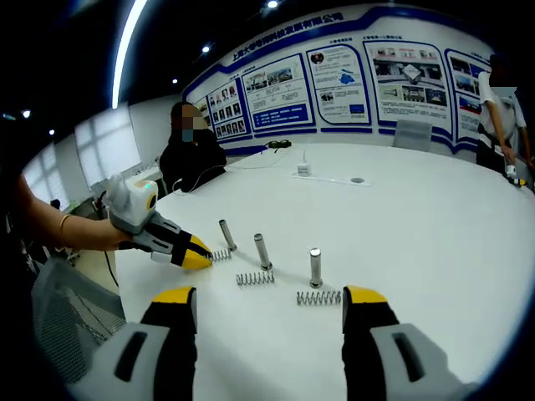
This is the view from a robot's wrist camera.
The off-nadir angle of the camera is 65 degrees.
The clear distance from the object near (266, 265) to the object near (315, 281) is 64 mm.
